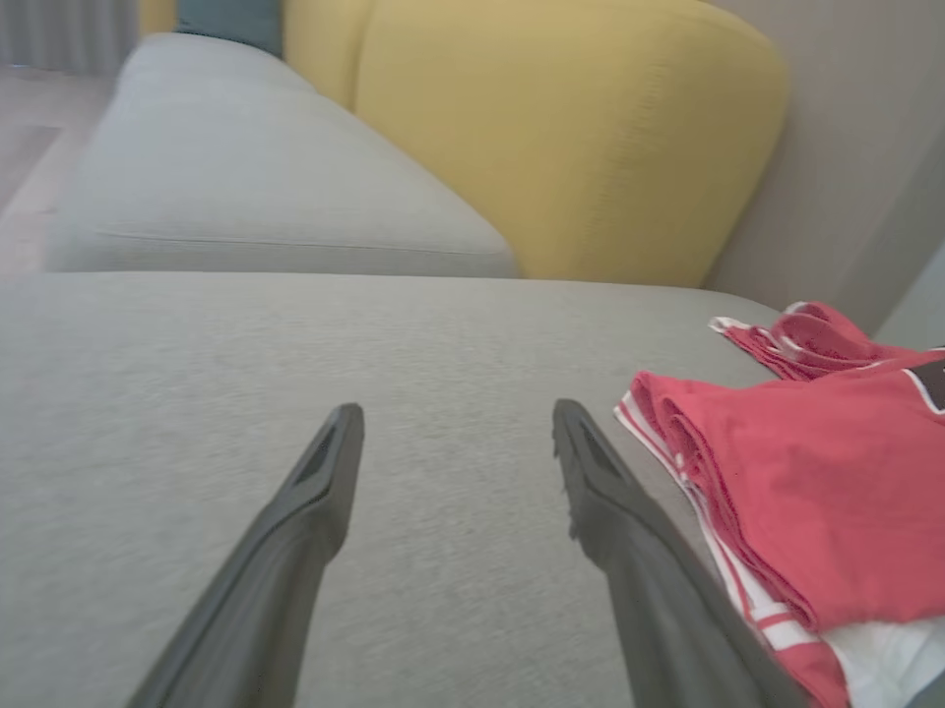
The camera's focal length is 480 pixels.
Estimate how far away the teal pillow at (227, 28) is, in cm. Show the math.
Real size ≈ 43.9 cm
Endpoints: (177, 28), (281, 28)
Size in pixels = 281 − 177 = 104 px
Depth = focal length × real size ÷ size in pixels = 480 × 43.9 ÷ 104 = 202.6 cm
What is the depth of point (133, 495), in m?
0.180
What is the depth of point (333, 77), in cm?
154.4
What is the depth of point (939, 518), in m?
0.216
